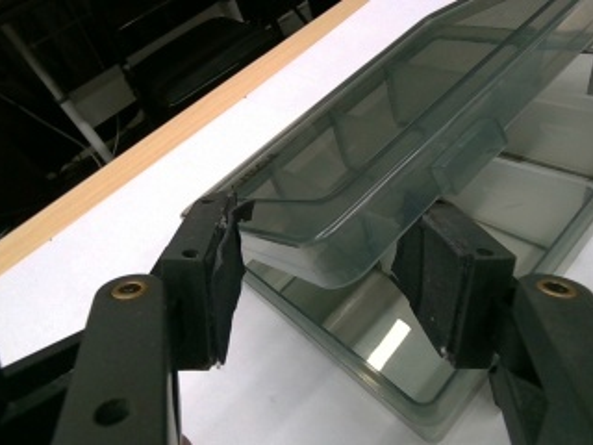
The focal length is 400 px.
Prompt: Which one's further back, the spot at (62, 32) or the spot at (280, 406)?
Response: spot at (62, 32)

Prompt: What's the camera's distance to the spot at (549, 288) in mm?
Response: 72

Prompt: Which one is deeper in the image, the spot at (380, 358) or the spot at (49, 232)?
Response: spot at (49, 232)

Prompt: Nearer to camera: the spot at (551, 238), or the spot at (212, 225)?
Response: spot at (212, 225)

